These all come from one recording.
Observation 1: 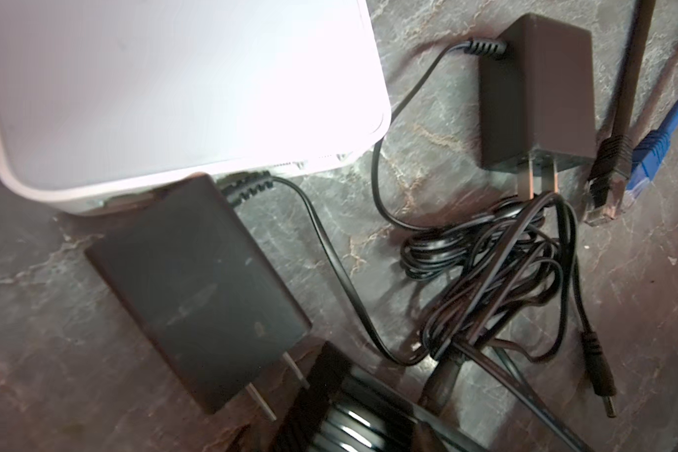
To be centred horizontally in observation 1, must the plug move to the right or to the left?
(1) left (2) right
1
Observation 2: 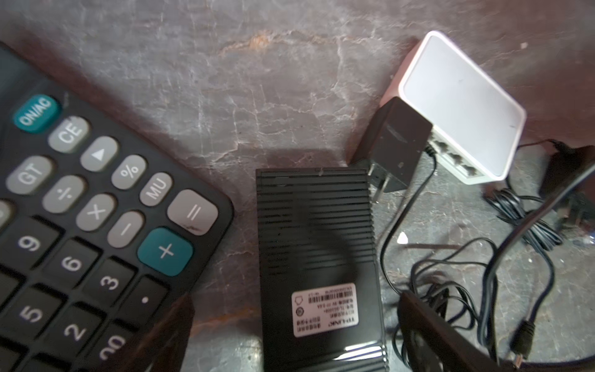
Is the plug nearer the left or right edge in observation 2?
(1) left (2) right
2
